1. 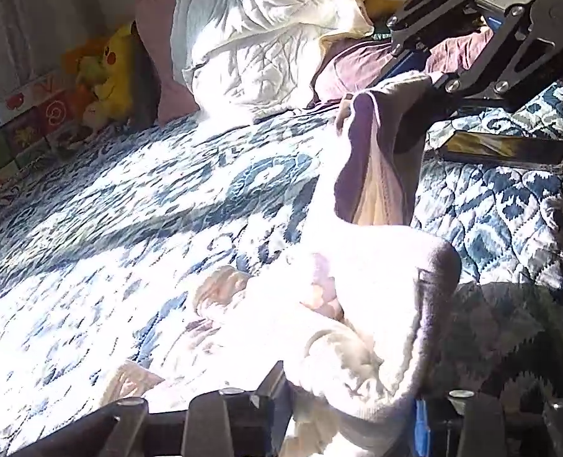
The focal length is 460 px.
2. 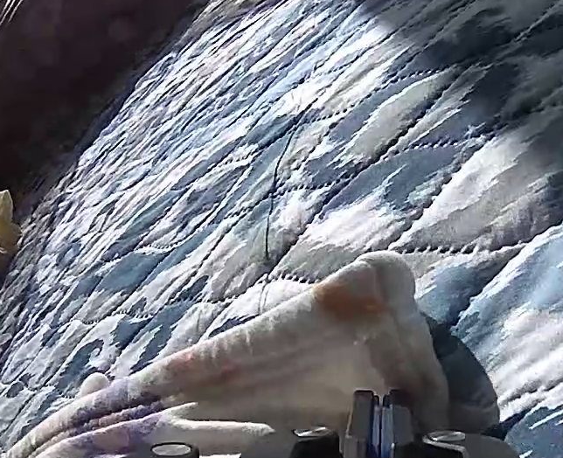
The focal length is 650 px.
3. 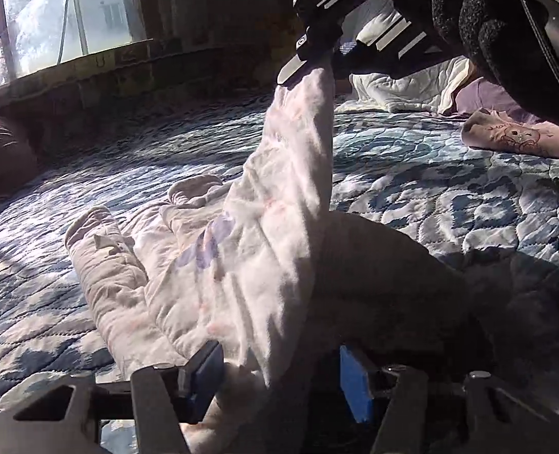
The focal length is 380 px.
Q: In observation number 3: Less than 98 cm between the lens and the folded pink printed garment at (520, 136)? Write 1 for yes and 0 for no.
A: 1
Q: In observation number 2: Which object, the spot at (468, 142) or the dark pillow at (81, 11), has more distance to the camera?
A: dark pillow at (81, 11)
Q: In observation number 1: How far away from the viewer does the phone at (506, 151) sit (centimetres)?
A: 49.5
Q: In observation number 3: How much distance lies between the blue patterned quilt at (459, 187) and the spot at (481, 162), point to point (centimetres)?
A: 11.4
